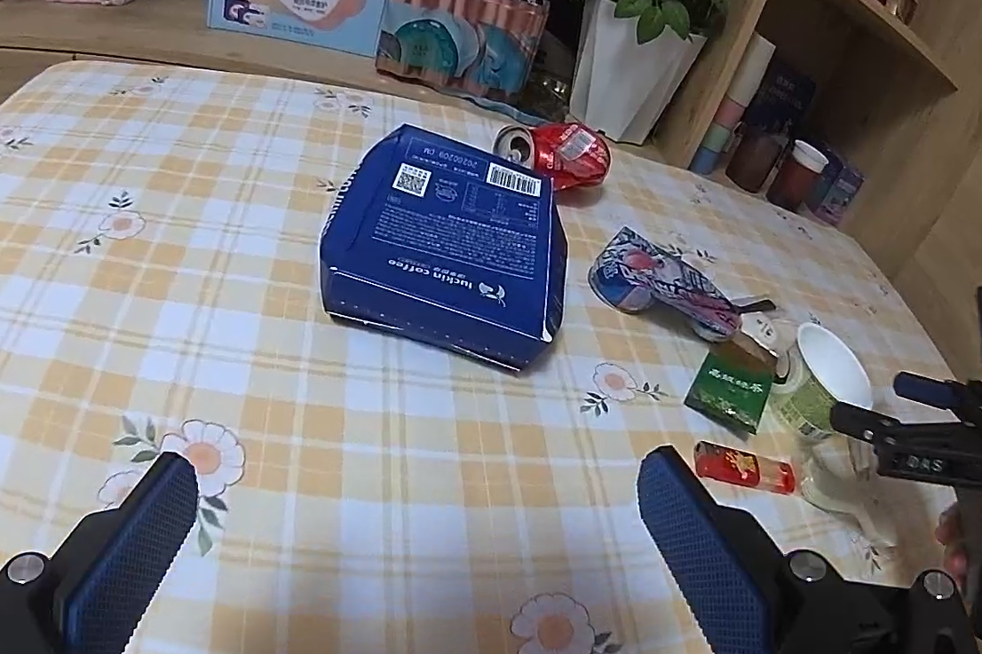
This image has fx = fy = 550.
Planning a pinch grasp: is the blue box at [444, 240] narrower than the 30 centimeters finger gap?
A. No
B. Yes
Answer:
B. Yes
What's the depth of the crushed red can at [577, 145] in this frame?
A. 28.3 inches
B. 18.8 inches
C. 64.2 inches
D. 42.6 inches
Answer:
B. 18.8 inches
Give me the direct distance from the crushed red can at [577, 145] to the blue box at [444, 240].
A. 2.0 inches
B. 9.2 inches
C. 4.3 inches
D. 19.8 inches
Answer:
B. 9.2 inches
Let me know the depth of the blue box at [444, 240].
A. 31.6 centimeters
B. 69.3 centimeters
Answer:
A. 31.6 centimeters
